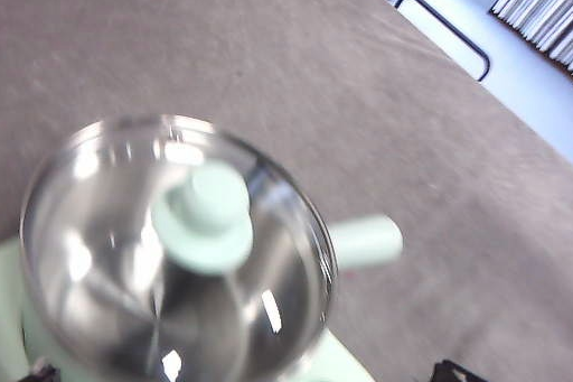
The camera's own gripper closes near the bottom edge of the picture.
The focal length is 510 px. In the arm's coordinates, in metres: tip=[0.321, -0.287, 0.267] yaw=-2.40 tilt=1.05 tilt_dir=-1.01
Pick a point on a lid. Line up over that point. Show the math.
Lid: at (179, 250)
Going straight down, the gripper lands: below the image
Gap right in the image: about -0.011 m
Gap up in the image: about 0.090 m
Image right, in the arm's axes = (cos(yaw), sin(yaw)) = (cos(-2.40), sin(-2.40)) = (-0.737, -0.675)
Image up, in the arm's axes = (-sin(yaw), cos(yaw)) = (0.675, -0.737)
Move = gap right * image right + gap up * image up = -0.011 * (-0.737, -0.675) + 0.090 * (0.675, -0.737) = (0.069, -0.059) m
New position = tip + move = (0.321, -0.287) + (0.069, -0.059) = (0.390, -0.346) m
Length of the move = sqrt(0.069^2 + (-0.059)^2) = 0.091 m
Lined up before moving (within 0.02 m)? 0.091 >= 0.02, so no
